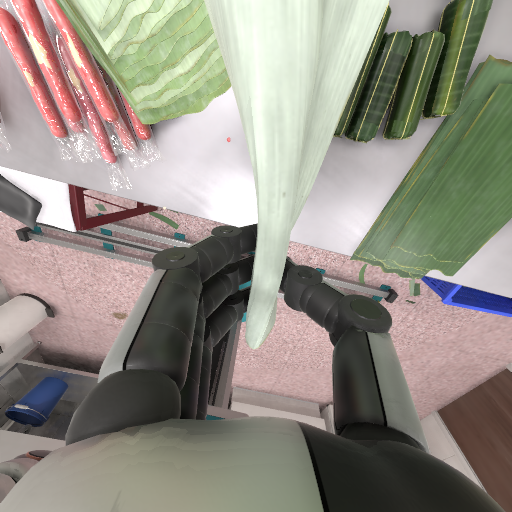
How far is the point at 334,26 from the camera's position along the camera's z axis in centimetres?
10.2

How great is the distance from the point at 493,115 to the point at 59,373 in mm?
2673

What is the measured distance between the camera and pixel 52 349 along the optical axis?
1.85 m

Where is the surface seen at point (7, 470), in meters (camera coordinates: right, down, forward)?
(-0.386, 0.333, 0.305)

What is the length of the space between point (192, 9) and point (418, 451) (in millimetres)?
321

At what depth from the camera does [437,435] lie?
188.8 centimetres

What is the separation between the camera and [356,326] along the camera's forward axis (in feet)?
0.26

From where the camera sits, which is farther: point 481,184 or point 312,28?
point 481,184

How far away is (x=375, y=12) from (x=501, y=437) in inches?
107.21

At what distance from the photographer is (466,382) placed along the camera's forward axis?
1691 millimetres

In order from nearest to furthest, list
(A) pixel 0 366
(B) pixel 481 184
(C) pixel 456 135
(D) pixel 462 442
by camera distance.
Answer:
(C) pixel 456 135 → (B) pixel 481 184 → (A) pixel 0 366 → (D) pixel 462 442

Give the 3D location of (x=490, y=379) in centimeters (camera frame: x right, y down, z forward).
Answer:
(194.1, 102.2, 162.5)

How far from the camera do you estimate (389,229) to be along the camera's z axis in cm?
28.1

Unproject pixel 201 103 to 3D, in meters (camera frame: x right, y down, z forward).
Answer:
(-0.063, -0.176, 0.227)

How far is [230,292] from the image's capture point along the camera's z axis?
11.3 cm

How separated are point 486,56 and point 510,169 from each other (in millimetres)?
125

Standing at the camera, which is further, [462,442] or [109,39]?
[462,442]

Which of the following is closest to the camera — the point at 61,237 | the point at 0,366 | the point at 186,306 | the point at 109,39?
the point at 186,306

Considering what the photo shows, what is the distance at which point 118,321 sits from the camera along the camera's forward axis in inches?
62.42

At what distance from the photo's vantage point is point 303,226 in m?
0.29

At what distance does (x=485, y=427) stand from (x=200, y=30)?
2856 mm

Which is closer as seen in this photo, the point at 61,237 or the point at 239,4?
the point at 239,4

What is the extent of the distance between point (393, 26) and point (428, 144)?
12.2 cm
